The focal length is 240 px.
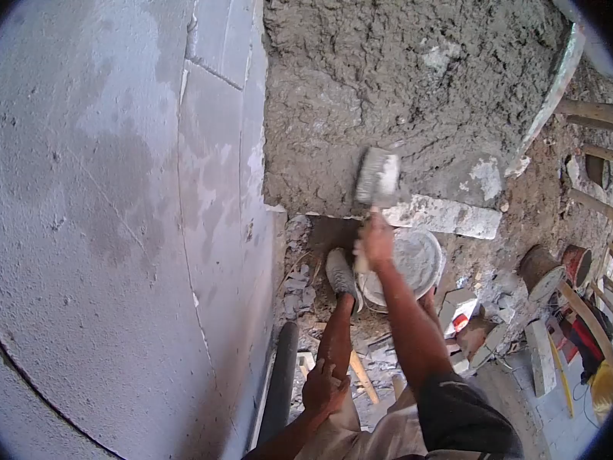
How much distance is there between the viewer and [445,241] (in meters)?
0.838

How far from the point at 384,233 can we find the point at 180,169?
0.400m

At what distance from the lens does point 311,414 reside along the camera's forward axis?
16.13 inches

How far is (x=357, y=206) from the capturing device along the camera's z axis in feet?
1.890

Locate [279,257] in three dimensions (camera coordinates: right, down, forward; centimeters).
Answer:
(-10.5, 10.8, 90.1)

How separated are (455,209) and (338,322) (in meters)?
0.503

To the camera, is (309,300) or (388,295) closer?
(388,295)

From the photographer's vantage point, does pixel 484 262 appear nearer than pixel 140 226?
No

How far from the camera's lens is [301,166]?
0.552 m

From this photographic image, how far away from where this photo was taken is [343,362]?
23.84 inches

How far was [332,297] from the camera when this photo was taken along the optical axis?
37.56 inches

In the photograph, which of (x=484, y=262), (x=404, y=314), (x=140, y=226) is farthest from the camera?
(x=484, y=262)

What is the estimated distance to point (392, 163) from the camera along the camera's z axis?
513mm

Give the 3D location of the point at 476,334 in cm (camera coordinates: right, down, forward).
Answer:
(83.0, 49.4, 83.5)

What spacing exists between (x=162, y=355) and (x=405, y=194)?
0.595 m

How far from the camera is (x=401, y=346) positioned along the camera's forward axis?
359mm

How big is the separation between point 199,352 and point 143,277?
0.157 m

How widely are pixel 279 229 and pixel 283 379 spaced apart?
55.4 cm

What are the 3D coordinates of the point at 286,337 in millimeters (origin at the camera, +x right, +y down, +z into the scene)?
(-81, 454, 919)

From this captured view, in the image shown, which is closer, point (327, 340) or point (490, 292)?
point (327, 340)

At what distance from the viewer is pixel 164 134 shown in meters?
0.159

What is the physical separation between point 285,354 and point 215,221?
71.9cm

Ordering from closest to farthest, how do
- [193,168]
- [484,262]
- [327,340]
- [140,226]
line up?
[140,226]
[193,168]
[327,340]
[484,262]
